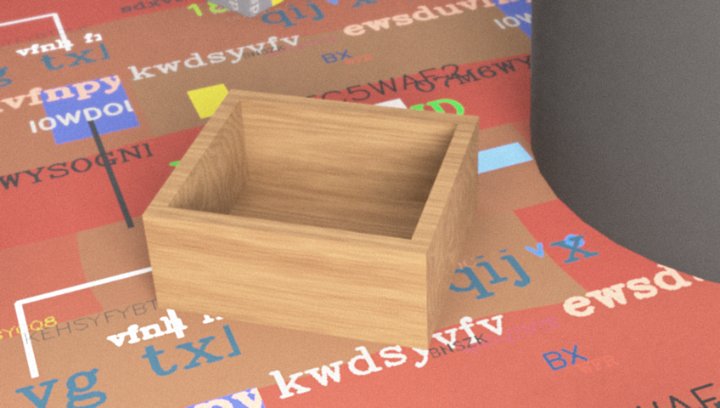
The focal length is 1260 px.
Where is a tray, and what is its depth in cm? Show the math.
Location: (321, 188)
Edge pixels: (162, 187), (466, 235)
Span in pixels = sqrt((466 - 162)**2 + (235 - 187)**2) = 308 px
Real span ~ 10.6 cm
Distance from the camera = focal length * real span / span in pixels = 1260 * 10.6 / 308 = 43.4 cm
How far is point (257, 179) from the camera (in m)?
0.48
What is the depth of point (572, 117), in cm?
43.7
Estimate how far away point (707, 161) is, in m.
0.40
